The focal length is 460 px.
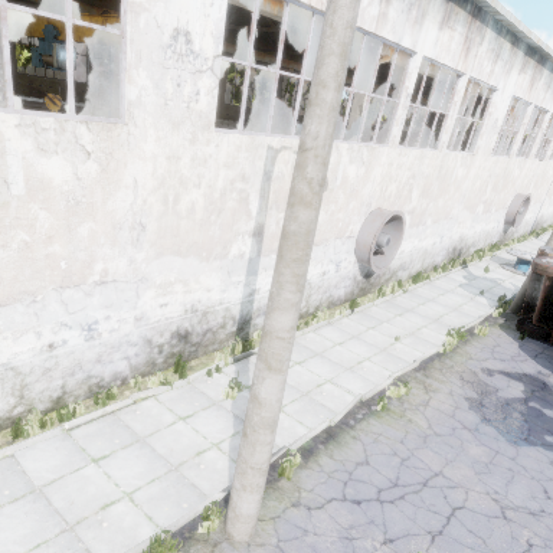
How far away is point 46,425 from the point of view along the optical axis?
27.0 ft

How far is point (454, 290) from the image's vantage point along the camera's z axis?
20.8m

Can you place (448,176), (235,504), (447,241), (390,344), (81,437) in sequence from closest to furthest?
(235,504)
(81,437)
(390,344)
(448,176)
(447,241)

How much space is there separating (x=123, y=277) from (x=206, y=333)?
10.4ft

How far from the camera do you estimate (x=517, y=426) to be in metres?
11.2

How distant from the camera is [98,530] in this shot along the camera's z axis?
641cm

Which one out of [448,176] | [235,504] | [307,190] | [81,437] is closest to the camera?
[307,190]

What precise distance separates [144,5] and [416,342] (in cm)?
1163

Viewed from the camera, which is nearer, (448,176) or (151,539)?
(151,539)

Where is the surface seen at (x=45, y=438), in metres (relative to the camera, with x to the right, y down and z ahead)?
(-4.23, 2.98, 7.92)

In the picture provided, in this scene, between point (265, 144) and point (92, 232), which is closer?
point (92, 232)

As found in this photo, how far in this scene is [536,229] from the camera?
38971 mm

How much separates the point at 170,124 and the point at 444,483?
28.3 ft

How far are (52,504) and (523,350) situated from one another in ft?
49.1

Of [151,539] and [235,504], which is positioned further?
[235,504]

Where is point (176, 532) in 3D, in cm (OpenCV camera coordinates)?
(-156, 398, 663)

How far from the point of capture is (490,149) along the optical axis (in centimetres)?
2298

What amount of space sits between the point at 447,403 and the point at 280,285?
8.25 meters

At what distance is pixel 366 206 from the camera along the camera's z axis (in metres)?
15.7

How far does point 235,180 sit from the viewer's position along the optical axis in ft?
34.8

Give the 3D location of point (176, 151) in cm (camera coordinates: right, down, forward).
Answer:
(-194, -231, 913)

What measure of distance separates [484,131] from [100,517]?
2145 cm

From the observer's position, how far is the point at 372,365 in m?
12.9
